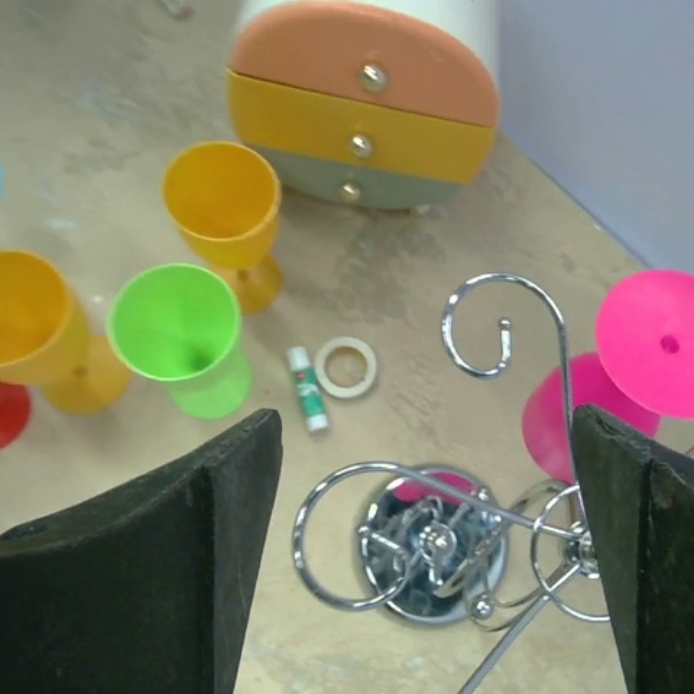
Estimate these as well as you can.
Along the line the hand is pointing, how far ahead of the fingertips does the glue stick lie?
257 millimeters
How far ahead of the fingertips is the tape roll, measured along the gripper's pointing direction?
282 millimeters
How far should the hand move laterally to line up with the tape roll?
left: 89 millimeters
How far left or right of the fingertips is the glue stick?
left: 126 millimeters
